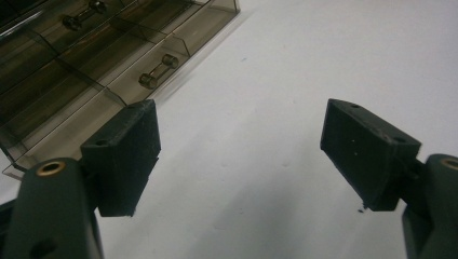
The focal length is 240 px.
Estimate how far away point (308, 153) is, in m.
0.137
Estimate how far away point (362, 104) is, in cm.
14.8
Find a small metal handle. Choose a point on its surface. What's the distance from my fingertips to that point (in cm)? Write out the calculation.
Where the fingertips would meet: pixel (239, 119), depth ≈ 10.8 cm
Small metal handle: pixel (148, 79), depth ≈ 18.4 cm
Forward = object depth − fingertip depth = 18.4 − 10.8 = 7.6 cm
Right of the fingertips ≈ -6.8 cm
Down from the fingertips ≈ -3.5 cm
Straight-line distance = √(forward² + right² + down²) = √(7.6² + (-6.8)² + (-3.5)²) = 10.8 cm
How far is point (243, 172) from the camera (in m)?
0.140
